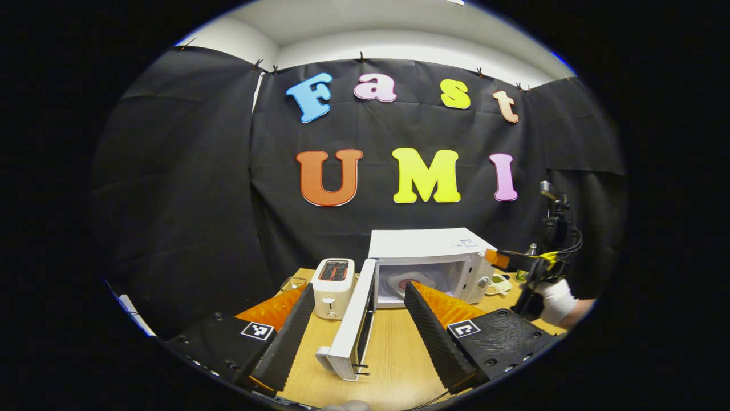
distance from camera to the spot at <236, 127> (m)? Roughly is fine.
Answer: 0.63 m
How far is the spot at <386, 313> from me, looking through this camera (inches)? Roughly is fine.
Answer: 19 in
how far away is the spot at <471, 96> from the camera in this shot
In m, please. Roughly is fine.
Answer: 0.72 m
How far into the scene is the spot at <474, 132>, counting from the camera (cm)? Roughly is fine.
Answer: 76 cm
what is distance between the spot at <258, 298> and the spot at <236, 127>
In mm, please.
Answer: 994 mm
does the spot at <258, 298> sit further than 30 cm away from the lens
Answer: Yes
